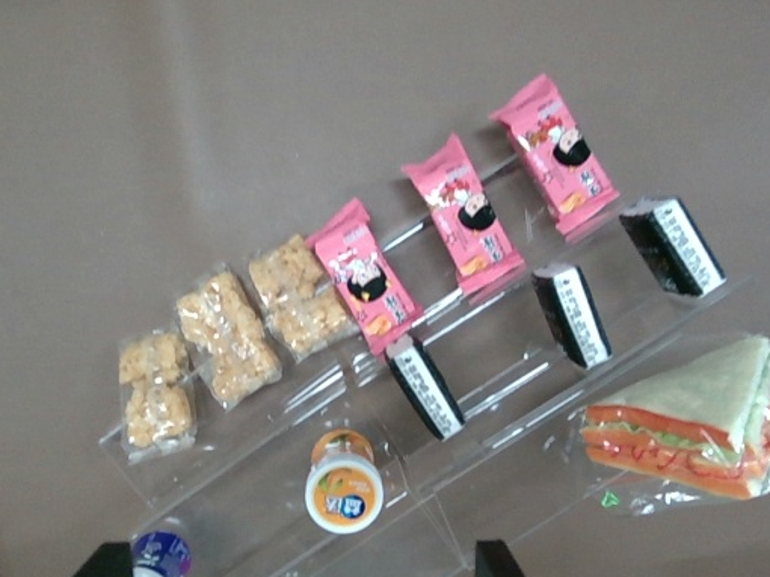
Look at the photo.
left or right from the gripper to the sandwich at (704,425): Right
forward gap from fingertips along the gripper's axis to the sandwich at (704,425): 17.6 centimetres
